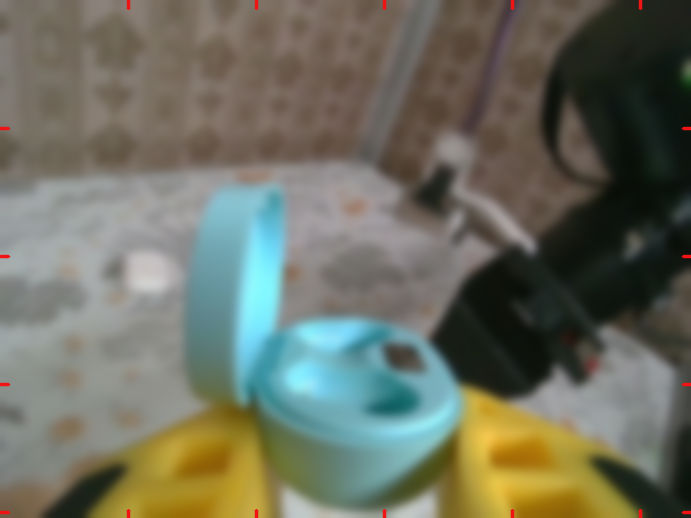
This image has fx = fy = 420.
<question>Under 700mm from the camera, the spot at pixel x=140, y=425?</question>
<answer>Yes.</answer>
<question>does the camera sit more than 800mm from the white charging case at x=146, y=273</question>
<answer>No.</answer>
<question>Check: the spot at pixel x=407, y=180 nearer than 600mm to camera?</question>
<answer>No.</answer>
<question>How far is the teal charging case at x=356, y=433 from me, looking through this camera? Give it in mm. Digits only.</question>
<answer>63</answer>
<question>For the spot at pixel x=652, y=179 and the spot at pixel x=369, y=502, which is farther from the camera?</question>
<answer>spot at pixel x=652, y=179</answer>
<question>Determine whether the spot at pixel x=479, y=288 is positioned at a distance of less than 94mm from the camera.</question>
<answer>No.</answer>
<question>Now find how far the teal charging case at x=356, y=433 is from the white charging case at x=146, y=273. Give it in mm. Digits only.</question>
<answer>397</answer>
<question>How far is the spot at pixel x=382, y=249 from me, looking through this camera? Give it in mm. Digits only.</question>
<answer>646</answer>
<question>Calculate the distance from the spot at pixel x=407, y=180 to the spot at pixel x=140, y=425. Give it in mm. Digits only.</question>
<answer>784</answer>
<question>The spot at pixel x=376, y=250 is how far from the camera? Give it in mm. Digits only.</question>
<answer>637</answer>
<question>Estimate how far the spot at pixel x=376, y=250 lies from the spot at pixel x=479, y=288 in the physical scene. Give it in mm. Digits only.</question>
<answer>430</answer>
